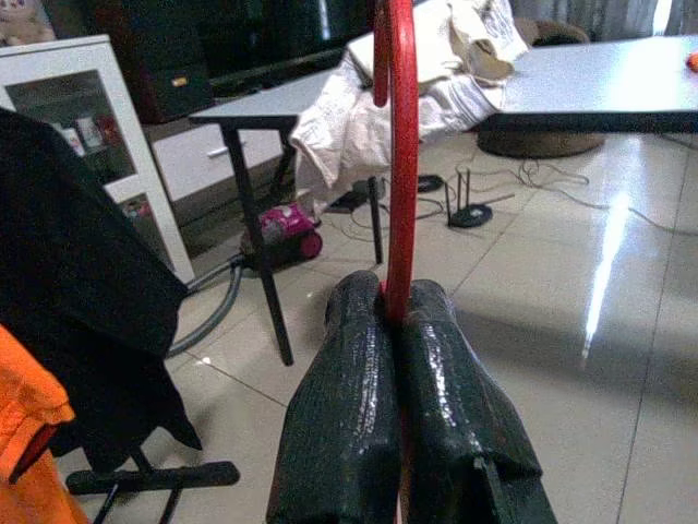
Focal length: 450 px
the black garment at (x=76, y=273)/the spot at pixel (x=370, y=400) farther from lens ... black garment at (x=76, y=273)
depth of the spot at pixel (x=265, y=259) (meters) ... 1.033
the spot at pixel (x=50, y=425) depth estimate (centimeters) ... 48.7
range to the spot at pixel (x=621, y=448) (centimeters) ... 88.2
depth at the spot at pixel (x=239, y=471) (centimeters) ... 93.4
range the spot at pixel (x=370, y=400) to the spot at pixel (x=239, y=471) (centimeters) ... 100.1
